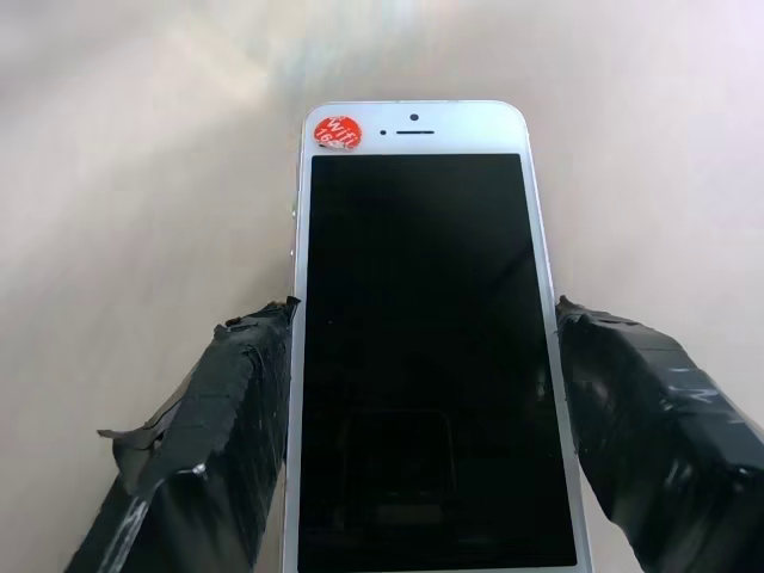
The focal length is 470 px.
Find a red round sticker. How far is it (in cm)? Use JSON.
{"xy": [337, 130], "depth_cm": 12.5}
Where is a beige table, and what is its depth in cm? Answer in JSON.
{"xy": [130, 179], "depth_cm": 13.6}
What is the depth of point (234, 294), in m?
0.123
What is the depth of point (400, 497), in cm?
8.9
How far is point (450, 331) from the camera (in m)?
0.101
